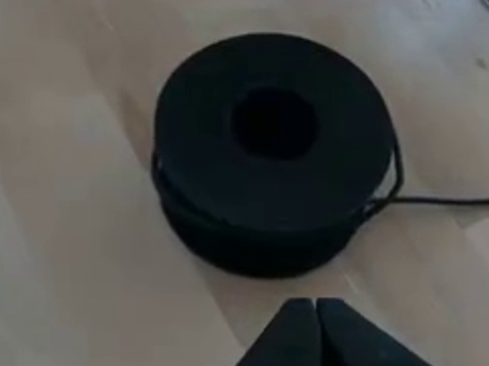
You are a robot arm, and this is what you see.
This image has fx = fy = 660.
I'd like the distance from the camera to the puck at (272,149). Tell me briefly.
About 20.0 cm.

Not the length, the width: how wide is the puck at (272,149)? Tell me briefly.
About 6.6 cm.

